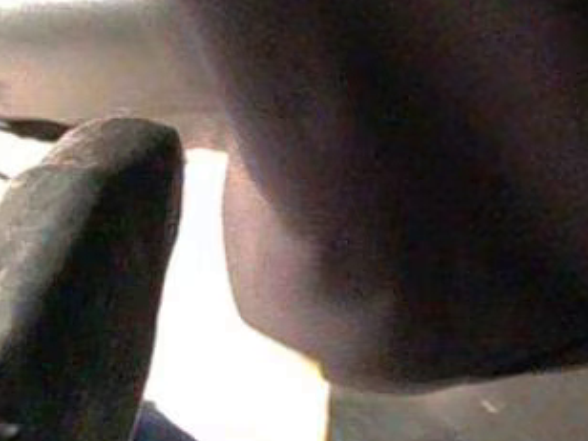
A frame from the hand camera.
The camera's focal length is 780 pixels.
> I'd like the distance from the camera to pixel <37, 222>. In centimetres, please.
7.1 centimetres
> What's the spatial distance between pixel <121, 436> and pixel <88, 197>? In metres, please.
0.023 metres
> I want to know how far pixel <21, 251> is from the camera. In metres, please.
0.069 metres
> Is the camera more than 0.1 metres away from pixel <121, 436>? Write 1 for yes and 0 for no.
0
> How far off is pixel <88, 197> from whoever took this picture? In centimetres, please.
7.5 centimetres
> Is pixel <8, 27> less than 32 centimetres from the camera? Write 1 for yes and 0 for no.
1
